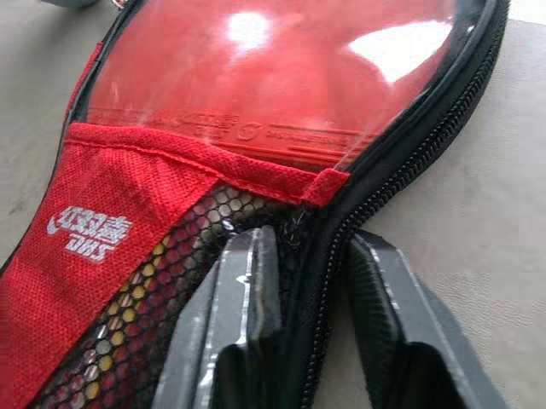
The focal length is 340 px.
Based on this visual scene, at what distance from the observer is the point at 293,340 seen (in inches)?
3.12

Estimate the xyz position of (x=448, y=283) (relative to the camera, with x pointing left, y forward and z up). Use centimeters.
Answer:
(-4.8, 8.9, -2.1)

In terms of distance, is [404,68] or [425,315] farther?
[404,68]

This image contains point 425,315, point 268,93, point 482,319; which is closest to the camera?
point 425,315

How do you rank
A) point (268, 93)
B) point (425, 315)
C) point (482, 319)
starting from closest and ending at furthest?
point (425, 315), point (482, 319), point (268, 93)

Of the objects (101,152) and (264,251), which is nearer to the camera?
(264,251)

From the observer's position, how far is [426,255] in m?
0.094

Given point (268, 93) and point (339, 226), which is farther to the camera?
point (268, 93)

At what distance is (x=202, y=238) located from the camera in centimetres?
9.0

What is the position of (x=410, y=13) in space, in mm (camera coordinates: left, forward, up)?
(-47, 110, 64)

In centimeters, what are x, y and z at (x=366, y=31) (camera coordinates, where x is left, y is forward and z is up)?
(-3.3, 11.2, 5.9)

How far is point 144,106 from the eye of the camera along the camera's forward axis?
122 mm

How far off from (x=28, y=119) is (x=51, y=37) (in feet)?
0.220

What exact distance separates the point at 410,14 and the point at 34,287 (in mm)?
147

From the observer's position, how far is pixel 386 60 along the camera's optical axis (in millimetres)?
95

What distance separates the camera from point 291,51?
0.366ft

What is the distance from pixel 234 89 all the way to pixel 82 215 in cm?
6.3

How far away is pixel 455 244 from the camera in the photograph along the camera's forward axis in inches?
3.63

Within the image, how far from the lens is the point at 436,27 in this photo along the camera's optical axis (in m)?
0.105

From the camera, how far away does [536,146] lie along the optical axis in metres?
0.094

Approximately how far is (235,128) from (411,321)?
73 millimetres

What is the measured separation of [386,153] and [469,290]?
0.136 feet
